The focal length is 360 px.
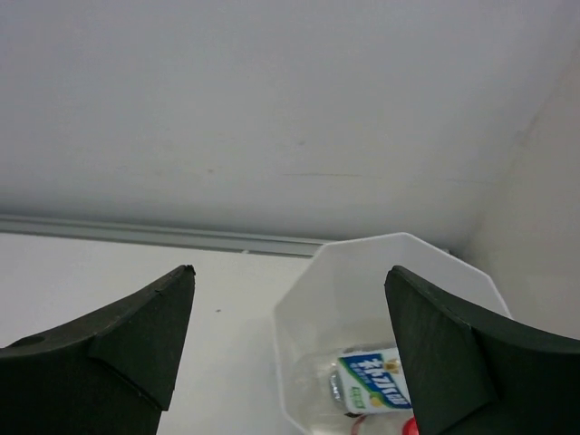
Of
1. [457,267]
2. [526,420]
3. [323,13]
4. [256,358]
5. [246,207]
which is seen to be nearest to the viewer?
[526,420]

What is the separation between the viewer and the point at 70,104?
56.5cm

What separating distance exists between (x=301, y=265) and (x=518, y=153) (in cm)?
40.5

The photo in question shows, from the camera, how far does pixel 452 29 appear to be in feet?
1.38

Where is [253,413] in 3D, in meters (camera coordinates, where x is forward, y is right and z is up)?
(0.521, -0.064, -0.282)

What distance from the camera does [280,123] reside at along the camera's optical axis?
55.0 centimetres

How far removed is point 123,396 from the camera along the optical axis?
3.38 inches

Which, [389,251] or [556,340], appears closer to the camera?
[556,340]

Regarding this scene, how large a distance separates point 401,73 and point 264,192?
1.031 ft

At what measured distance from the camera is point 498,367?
7.0 centimetres

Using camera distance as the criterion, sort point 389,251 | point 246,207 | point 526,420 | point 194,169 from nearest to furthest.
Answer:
point 526,420 → point 389,251 → point 194,169 → point 246,207

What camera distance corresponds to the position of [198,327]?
60.5cm

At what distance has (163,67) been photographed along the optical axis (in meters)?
0.50

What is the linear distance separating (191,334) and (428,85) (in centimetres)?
52.8

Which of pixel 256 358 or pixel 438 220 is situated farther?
pixel 438 220

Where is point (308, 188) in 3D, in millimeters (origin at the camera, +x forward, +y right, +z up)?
(648, 22, 60)

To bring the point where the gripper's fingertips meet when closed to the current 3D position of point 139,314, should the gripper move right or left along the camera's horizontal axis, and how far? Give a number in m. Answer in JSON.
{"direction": "left", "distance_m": 0.039}

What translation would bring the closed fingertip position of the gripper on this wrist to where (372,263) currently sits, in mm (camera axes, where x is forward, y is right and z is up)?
(235, 84, -23)

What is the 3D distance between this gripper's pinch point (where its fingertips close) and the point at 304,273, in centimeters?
19.6

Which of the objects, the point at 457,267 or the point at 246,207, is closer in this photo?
the point at 457,267

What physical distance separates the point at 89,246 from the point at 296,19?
583 millimetres

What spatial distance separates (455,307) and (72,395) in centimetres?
9.2

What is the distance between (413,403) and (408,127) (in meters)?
0.48

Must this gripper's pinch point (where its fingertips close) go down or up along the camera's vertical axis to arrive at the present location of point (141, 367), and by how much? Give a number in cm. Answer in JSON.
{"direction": "down", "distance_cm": 1.8}

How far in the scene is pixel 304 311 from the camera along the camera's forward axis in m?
0.36

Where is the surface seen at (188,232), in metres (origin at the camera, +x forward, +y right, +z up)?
(0.748, -0.228, -0.022)

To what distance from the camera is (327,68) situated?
18.71 inches
